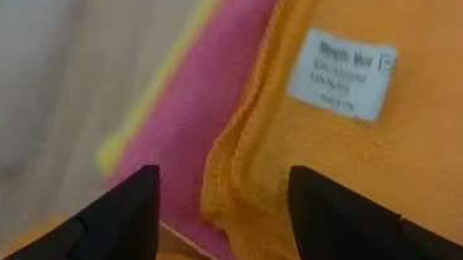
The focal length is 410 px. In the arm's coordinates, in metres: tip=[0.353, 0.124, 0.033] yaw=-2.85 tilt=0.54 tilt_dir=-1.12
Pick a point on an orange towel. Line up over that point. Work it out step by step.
Orange towel: at (230, 178)
Where the gripper would land: (233, 190)
Error right in the picture ≈ -0.002 m
Error up in the picture ≈ 0.004 m
Picture right, in the arm's axes = (cos(yaw), sin(yaw)) = (cos(-2.85), sin(-2.85)) = (-0.958, -0.287)
Picture up, in the arm's axes = (-sin(yaw), cos(yaw)) = (0.287, -0.958)
Move = error right × picture right + error up × picture up = -0.002 × (-0.958, -0.287) + 0.004 × (0.287, -0.958) = (0.003, -0.003) m
Goal = tip + move = (0.353, 0.124) + (0.003, -0.003) = (0.356, 0.121) m
Length of the move = √(0.003² + (-0.003)²) = 0.004 m
Lined up already (within 0.02 m)? 0.004 < 0.02, so yes
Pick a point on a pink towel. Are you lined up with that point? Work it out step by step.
Pink towel: at (211, 65)
Where the gripper would land: (233, 190)
Error right in the picture ≈ -0.007 m
Error up in the picture ≈ 0.042 m
Picture right, in the arm's axes = (cos(yaw), sin(yaw)) = (cos(-2.85), sin(-2.85)) = (-0.958, -0.287)
Picture up, in the arm's axes = (-sin(yaw), cos(yaw)) = (0.287, -0.958)
Move = error right × picture right + error up × picture up = -0.007 × (-0.958, -0.287) + 0.042 × (0.287, -0.958) = (0.019, -0.038) m
Goal = tip + move = (0.353, 0.124) + (0.019, -0.038) = (0.372, 0.086) m
Length of the move = √(0.019² + (-0.038)²) = 0.042 m
Lined up (within 0.02 m)? 0.042 ≥ 0.02, so no
